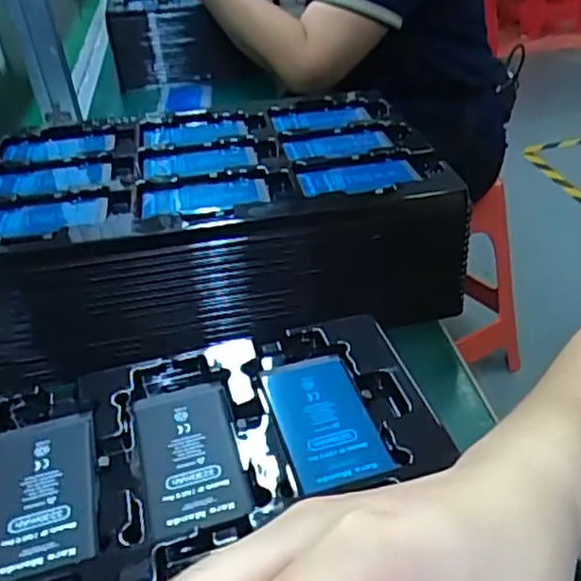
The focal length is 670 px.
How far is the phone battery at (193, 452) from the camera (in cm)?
30.2
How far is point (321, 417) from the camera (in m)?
0.31
